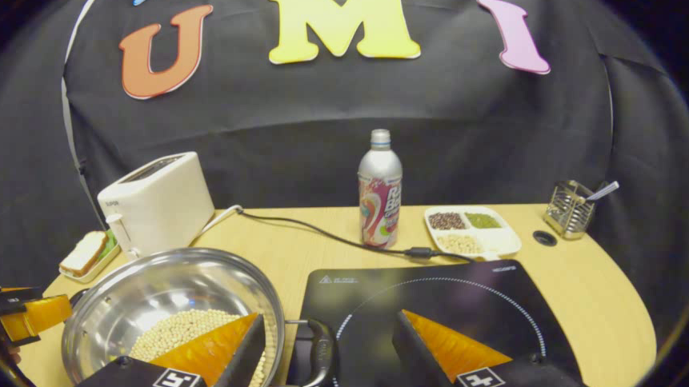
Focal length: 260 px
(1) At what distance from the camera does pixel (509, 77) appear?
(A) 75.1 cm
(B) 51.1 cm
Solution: (B)
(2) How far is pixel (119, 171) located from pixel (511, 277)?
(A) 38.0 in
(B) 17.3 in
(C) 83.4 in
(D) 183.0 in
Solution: (A)
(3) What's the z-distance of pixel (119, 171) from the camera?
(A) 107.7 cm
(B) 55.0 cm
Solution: (B)
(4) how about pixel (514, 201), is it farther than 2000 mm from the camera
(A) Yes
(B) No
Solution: (B)
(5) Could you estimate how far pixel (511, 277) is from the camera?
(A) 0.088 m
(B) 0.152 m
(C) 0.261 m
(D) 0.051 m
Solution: (C)
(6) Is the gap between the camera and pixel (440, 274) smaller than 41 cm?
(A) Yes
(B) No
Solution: (A)
